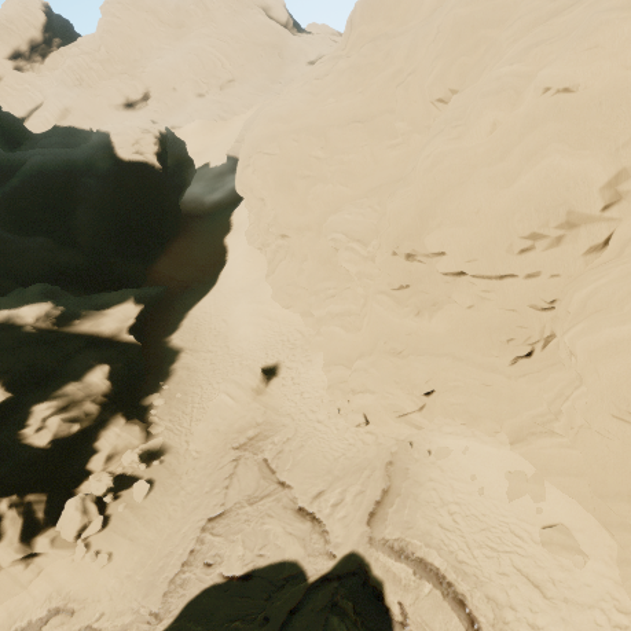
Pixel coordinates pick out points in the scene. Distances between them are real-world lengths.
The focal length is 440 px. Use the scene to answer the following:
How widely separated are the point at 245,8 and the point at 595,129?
79263 mm

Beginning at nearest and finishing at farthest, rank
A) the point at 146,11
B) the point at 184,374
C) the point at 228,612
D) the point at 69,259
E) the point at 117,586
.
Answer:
the point at 228,612, the point at 117,586, the point at 184,374, the point at 69,259, the point at 146,11

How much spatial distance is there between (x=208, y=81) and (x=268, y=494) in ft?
232

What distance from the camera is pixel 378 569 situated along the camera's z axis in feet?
47.0

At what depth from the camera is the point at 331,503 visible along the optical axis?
1672cm

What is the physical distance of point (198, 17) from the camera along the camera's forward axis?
72918 millimetres

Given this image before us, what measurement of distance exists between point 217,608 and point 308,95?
24686 millimetres

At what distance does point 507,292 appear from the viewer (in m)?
14.0

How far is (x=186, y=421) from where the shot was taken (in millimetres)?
23828

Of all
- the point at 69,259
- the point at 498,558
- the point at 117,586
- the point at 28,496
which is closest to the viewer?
the point at 498,558

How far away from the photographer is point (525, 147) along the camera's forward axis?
36.5 ft

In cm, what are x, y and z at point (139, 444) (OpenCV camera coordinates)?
(-857, 621, 2266)

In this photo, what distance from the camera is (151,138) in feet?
136

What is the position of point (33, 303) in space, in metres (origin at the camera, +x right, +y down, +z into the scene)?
(-17.74, -0.92, 28.70)

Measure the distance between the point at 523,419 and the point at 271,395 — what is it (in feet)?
40.5

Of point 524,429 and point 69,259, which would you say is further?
point 69,259

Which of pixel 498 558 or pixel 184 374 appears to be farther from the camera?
pixel 184 374

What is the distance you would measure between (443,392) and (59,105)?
85064 millimetres

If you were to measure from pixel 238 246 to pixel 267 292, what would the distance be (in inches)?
361

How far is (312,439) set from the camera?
1951 centimetres

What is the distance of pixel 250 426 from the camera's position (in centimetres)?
2137

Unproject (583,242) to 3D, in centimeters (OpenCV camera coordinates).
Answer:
(715, -196, 1127)

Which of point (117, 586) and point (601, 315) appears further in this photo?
point (117, 586)
